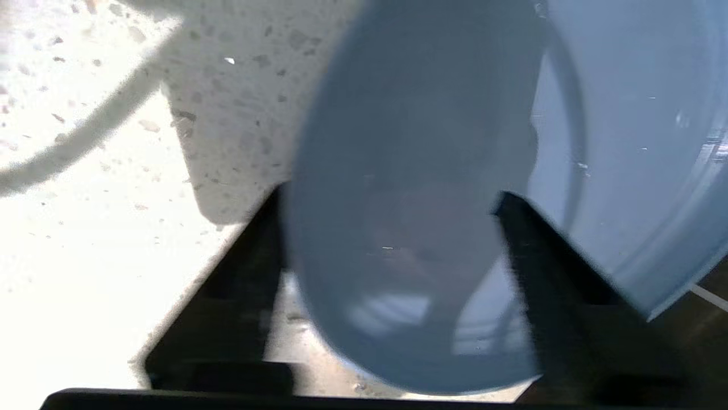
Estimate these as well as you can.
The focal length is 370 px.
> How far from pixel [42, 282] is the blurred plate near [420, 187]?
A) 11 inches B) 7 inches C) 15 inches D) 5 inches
D
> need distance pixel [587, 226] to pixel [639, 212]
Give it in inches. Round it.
1 inch
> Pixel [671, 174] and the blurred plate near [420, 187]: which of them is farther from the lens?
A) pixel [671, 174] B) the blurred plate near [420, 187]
A
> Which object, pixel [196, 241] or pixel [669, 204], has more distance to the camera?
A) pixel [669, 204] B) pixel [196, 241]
A
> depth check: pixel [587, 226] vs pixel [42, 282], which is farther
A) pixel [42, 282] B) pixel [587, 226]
B
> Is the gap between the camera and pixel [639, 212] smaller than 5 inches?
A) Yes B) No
B
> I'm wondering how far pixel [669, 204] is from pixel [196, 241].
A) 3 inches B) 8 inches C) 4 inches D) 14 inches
B
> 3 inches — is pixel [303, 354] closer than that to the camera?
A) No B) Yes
A
